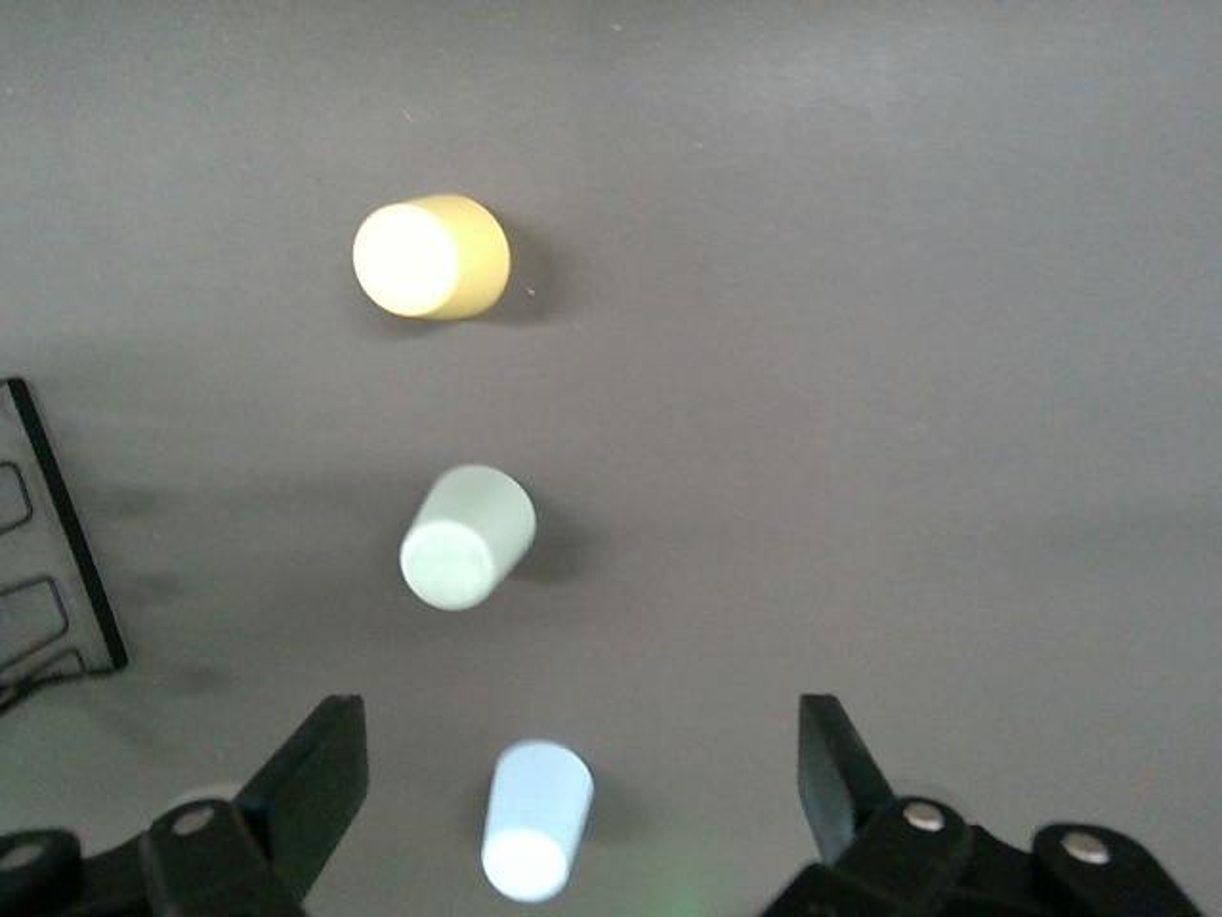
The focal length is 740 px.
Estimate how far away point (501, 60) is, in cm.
42.9
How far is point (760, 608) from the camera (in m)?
0.52
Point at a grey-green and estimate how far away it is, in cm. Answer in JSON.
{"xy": [463, 541], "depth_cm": 42.0}
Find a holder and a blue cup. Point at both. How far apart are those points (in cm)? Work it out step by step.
Holder: pixel (48, 537), depth ≈ 53.2 cm
Blue cup: pixel (537, 824), depth ≈ 49.5 cm
Offset in the image plane ≈ 40.6 cm
Depth offset = 53.2 - 49.5 = 3.7 cm
Straight-line distance = sqrt(offset in the image plane^2 + depth offset^2) = sqrt(40.6^2 + 3.7^2) = 40.8 cm
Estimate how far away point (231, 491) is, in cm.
51.6
